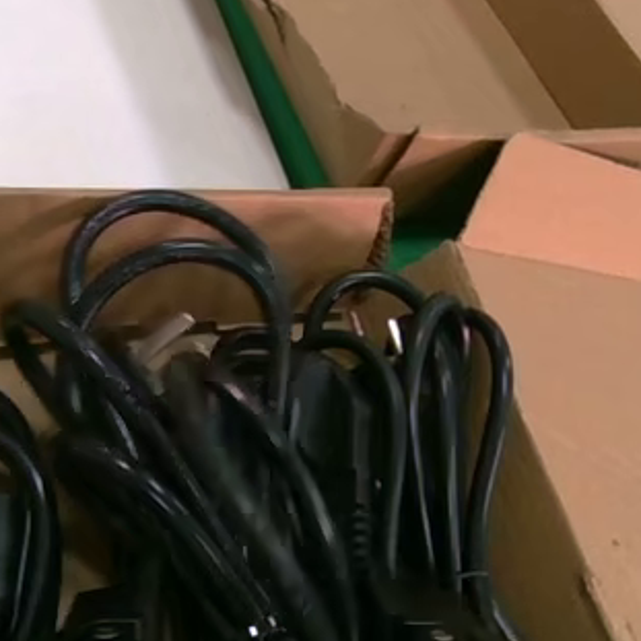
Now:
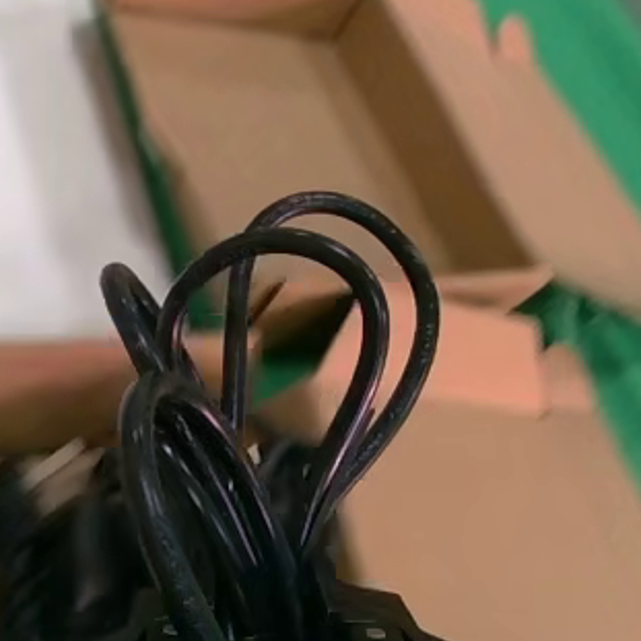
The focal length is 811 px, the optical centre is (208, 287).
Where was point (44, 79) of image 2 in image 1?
out of view
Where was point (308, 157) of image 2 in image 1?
[409, 22]
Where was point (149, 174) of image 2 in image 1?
[235, 39]
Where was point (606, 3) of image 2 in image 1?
out of view
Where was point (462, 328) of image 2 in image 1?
[613, 188]
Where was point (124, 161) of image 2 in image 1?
[211, 27]
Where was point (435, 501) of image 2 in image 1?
[599, 379]
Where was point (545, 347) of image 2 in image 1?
out of view
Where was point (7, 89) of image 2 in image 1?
out of view
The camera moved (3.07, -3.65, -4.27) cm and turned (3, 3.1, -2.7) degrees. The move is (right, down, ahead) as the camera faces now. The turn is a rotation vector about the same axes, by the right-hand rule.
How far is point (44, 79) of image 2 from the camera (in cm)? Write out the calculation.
In image 1: out of view, so can't triangulate
Depth by eye: about 44.3 cm
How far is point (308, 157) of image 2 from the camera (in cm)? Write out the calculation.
In image 1: (409, 22)
Lens distortion: small
Corrected for the turn = (409, 22) rotated by (-3, -3.1, 2.7) degrees = (371, 80)
Disparity in y = 80 - 157 = -77 px
Pixels from centre = 80 - 287 = -207 px
Depth = (focal length * move down - pixels from centre * move ahead) / disparity = (811 * (-3.65) - (-207) * (-4.27)) / (-77) = (-2960.15 - 883.89) / (-77) = -3844.04 / (-77) = 49.9 cm
